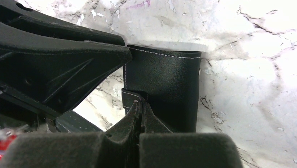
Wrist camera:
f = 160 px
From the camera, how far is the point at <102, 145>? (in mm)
35 mm from the camera.

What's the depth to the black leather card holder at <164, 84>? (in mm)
About 139 mm.

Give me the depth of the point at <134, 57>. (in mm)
I'd estimate 148 mm.

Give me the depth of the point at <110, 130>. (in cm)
Maybe 8 cm.

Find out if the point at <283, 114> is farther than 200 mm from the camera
no

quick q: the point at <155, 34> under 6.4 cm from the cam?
no

